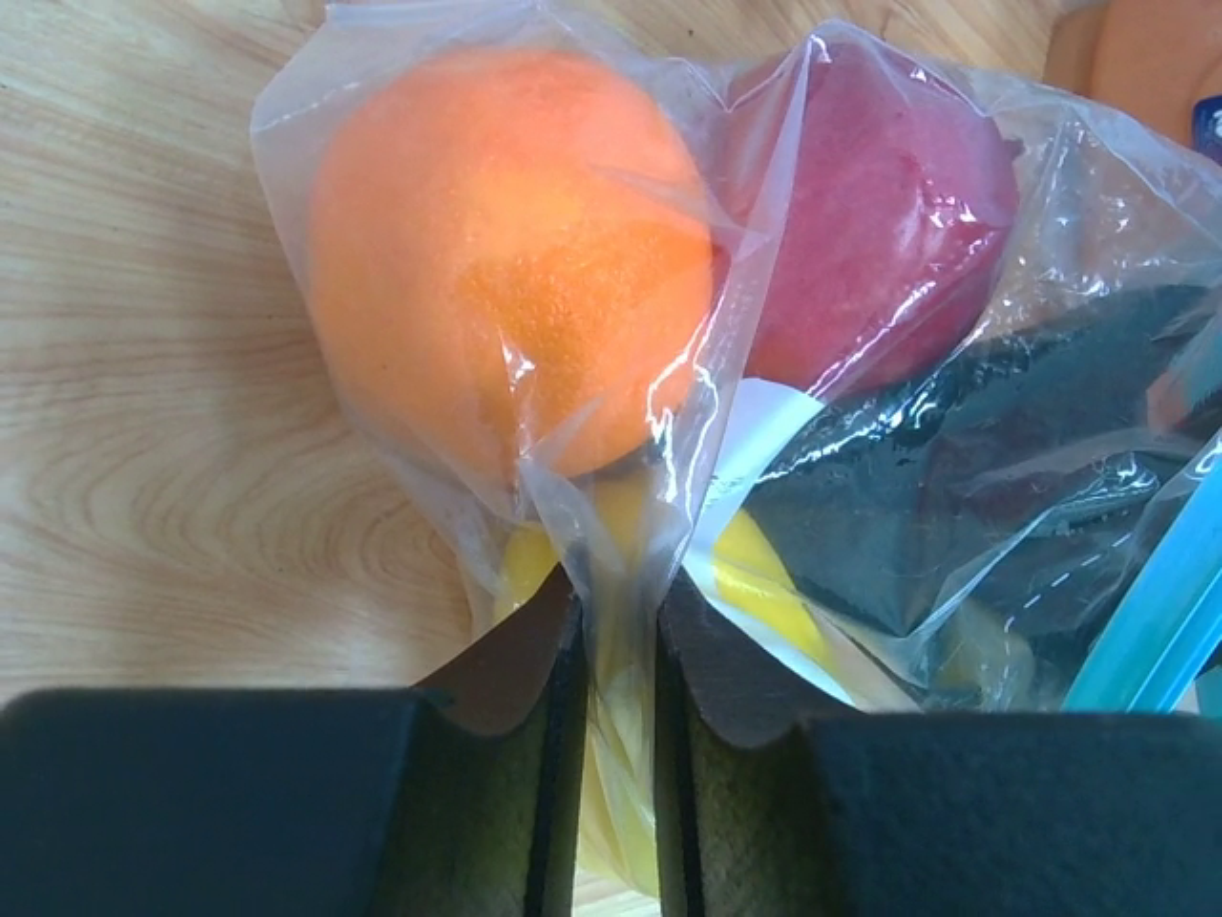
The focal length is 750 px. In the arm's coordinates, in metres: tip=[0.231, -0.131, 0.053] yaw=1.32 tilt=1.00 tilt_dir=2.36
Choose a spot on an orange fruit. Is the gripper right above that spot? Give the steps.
Orange fruit: pixel (510, 247)
Where the gripper would land: (500, 537)
Error right in the picture ≈ -0.031 m
Error up in the picture ≈ 0.056 m
Picture right, in the arm's axes = (cos(yaw), sin(yaw)) = (cos(1.32), sin(1.32)) = (0.248, 0.969)
Picture up, in the arm's axes = (-sin(yaw), cos(yaw)) = (-0.969, 0.248)
Move = error right × picture right + error up × picture up = -0.031 × (0.248, 0.969) + 0.056 × (-0.969, 0.248) = (-0.062, -0.016) m
Target = tip + move = (0.231, -0.131) + (-0.062, -0.016) = (0.169, -0.147) m
Distance to move = √((-0.062)² + (-0.016)²) = 0.064 m
Lined up (within 0.02 m)? 0.064 ≥ 0.02, so no
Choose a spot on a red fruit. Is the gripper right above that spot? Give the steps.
Red fruit: pixel (905, 191)
Where the gripper would land: (500, 537)
Error right in the picture ≈ 0.052 m
Error up in the picture ≈ 0.077 m
Picture right, in the arm's axes = (cos(yaw), sin(yaw)) = (cos(1.32), sin(1.32)) = (0.248, 0.969)
Picture up, in the arm's axes = (-sin(yaw), cos(yaw)) = (-0.969, 0.248)
Move = error right × picture right + error up × picture up = 0.052 × (0.248, 0.969) + 0.077 × (-0.969, 0.248) = (-0.062, 0.069) m
Target = tip + move = (0.231, -0.131) + (-0.062, 0.069) = (0.169, -0.062) m
Distance to move = √((-0.062)² + 0.069²) = 0.093 m
Lined up (within 0.02 m)? 0.093 ≥ 0.02, so no
